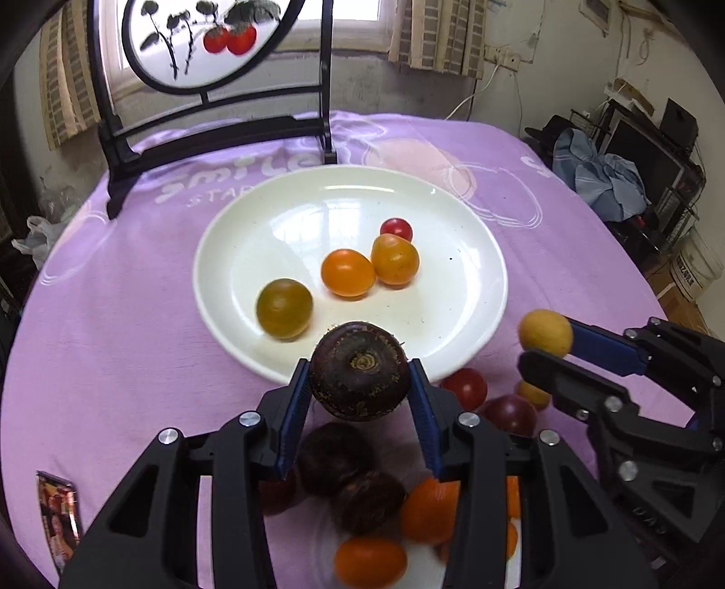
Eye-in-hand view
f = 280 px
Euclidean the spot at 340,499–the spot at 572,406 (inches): 4
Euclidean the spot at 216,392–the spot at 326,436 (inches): 3
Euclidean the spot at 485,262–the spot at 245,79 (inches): 38
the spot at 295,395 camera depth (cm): 9
